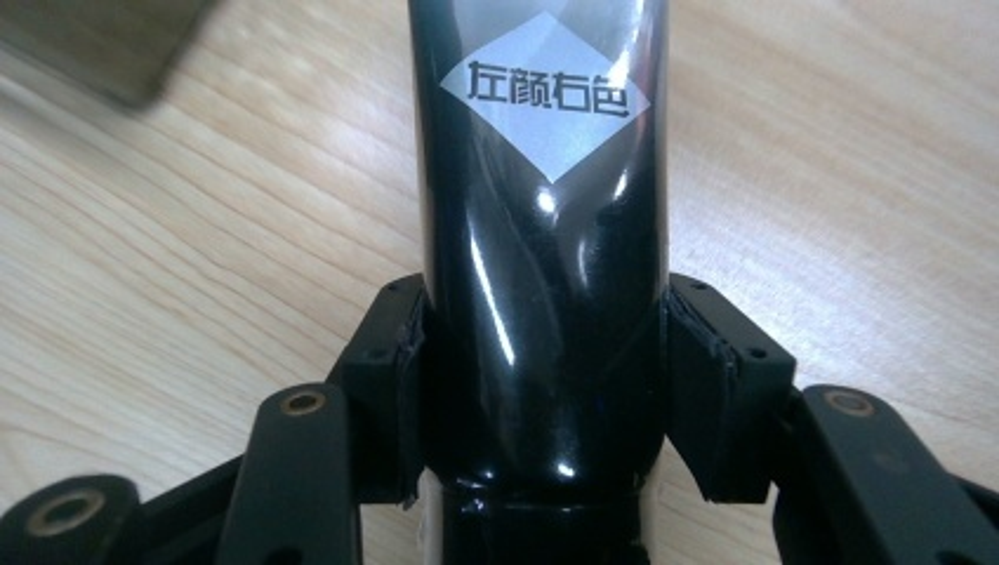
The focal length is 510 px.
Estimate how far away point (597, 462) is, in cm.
7.3
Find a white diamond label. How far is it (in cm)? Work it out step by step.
Location: (557, 97)
Opposite edges: (497, 39), (609, 136)
Apparent size = √((609 - 497)² + (136 - 39)²) = 148 px
True size ≈ 2.2 cm
Depth = focal length · true size / apparent size = 510 · 2.2 / 148 = 7.6 cm
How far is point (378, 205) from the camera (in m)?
0.15
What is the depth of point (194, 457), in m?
0.15
